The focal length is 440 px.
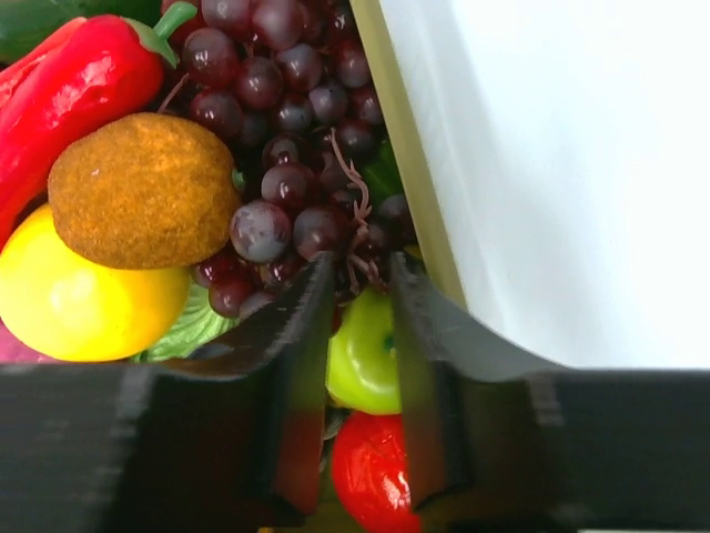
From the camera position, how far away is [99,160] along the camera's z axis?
144mm

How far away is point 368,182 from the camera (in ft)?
0.659

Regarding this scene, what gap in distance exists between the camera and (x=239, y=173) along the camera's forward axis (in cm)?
16.8

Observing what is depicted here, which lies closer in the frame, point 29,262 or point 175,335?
point 29,262

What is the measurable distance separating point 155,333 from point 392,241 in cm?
12.3

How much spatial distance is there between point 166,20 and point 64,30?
0.124 ft

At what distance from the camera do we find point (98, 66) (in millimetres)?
156

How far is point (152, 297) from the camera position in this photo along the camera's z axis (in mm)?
193

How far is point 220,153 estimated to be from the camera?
0.525 ft

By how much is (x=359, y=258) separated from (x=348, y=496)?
0.452 ft

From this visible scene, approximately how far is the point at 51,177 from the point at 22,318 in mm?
72

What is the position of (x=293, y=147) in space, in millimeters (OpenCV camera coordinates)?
(-34, -43, 194)

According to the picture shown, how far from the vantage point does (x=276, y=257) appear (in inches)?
6.46

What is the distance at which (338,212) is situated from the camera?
0.570 feet

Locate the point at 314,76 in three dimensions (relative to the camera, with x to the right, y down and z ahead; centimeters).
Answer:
(-2.6, -7.8, 20.3)

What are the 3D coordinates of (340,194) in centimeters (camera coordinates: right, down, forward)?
(-1.3, -2.2, 19.1)

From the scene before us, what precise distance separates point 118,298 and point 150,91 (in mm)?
88

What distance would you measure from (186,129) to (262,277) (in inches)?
2.45

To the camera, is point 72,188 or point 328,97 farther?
point 328,97

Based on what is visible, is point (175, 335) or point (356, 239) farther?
point (175, 335)

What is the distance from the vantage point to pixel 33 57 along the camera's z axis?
0.166 meters
